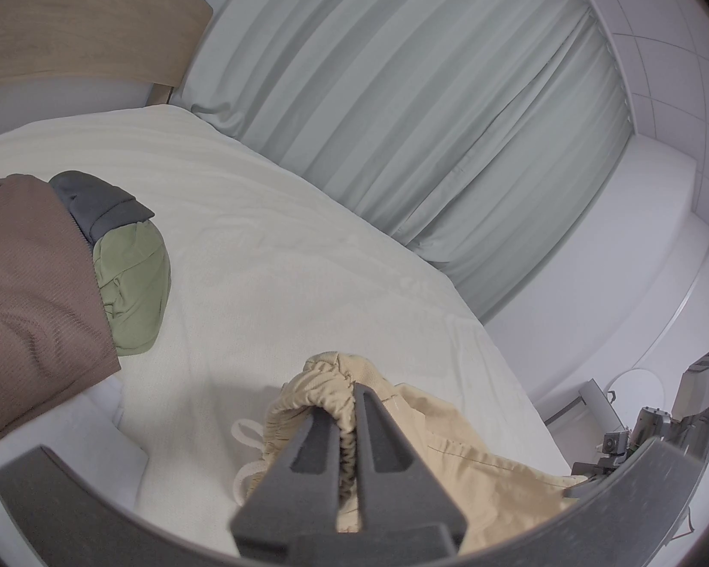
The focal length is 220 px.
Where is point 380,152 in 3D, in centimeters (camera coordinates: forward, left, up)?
(101.1, -13.8, 65.6)

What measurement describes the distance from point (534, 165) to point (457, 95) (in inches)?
28.73

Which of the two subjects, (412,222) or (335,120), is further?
(412,222)

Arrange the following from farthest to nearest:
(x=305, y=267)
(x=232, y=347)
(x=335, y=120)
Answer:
(x=335, y=120), (x=305, y=267), (x=232, y=347)

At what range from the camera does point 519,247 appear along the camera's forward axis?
1.51m

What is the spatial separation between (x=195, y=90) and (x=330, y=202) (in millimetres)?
803

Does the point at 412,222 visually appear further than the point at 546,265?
No

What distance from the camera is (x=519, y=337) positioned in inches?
65.62

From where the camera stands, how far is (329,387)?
3.07 inches

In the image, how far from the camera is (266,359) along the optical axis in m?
0.24

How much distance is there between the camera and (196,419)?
0.14m

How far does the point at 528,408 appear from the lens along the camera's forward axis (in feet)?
2.33

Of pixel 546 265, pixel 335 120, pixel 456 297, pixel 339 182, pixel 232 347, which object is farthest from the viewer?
pixel 546 265

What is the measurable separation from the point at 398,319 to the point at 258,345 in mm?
362

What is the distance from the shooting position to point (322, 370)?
0.09 metres

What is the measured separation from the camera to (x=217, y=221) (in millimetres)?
344

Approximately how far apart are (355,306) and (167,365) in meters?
0.34

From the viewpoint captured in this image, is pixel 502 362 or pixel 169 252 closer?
pixel 169 252

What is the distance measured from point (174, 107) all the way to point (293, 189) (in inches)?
26.03

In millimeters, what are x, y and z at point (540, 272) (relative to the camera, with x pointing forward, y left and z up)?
(1648, -1666, 76)

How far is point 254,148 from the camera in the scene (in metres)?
0.89

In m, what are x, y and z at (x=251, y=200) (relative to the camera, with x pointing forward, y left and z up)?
(0.487, 0.249, 0.202)

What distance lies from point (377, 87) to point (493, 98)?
68.2 cm
